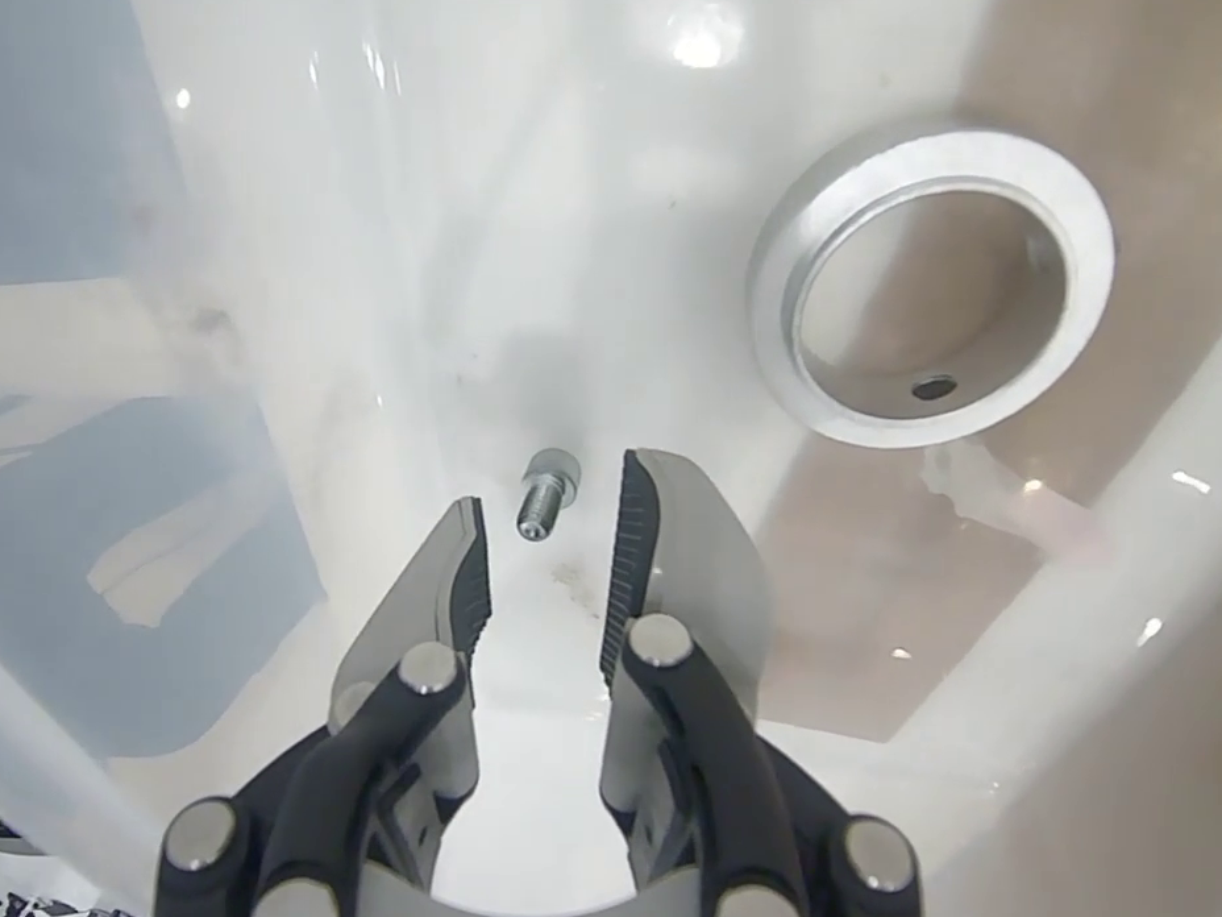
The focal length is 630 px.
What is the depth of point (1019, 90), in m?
0.087
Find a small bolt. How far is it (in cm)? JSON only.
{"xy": [540, 493], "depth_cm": 13.7}
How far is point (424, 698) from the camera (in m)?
0.084
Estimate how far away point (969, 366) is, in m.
0.109
